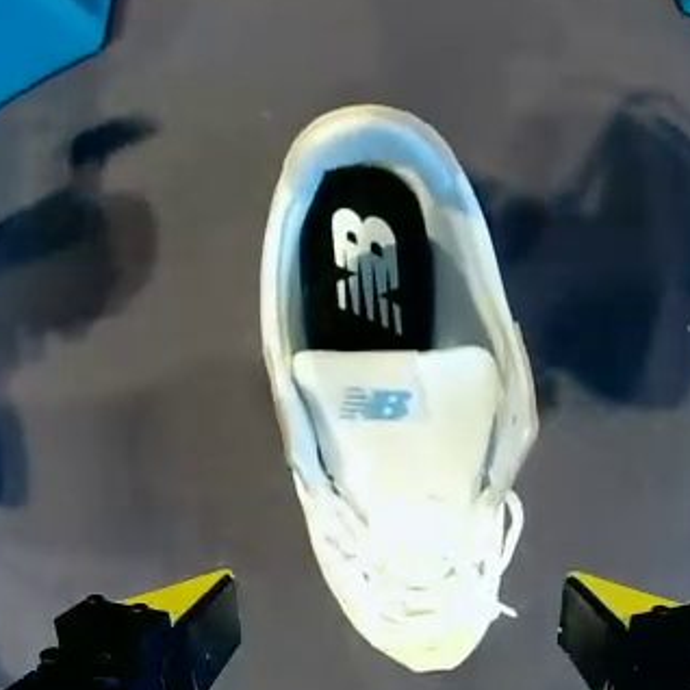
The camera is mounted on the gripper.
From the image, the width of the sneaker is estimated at 8.7cm.
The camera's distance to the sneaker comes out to 15.2cm.
